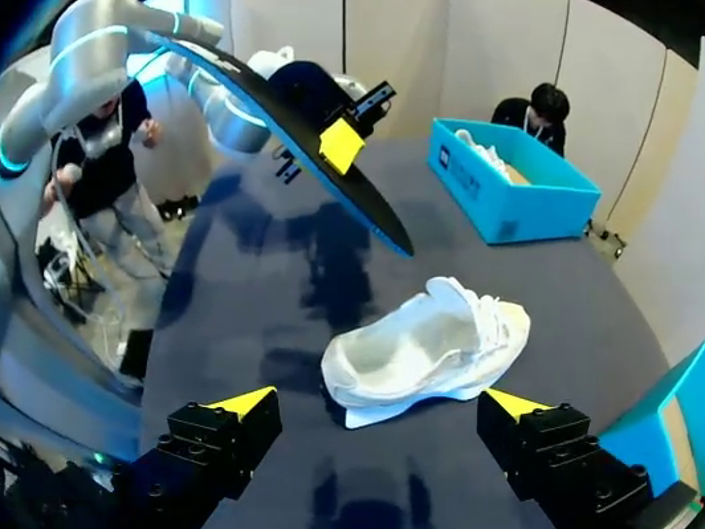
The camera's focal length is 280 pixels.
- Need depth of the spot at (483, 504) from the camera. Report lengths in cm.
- Its depth is about 20.5 cm.
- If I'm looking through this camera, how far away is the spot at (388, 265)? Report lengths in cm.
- Approximately 47.6 cm.
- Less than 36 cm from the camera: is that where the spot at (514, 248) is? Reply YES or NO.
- NO
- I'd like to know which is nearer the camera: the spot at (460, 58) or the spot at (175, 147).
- It's the spot at (460, 58).
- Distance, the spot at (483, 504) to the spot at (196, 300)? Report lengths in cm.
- Approximately 53.3 cm.
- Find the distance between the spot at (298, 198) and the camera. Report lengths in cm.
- Depth: 64.4 cm.
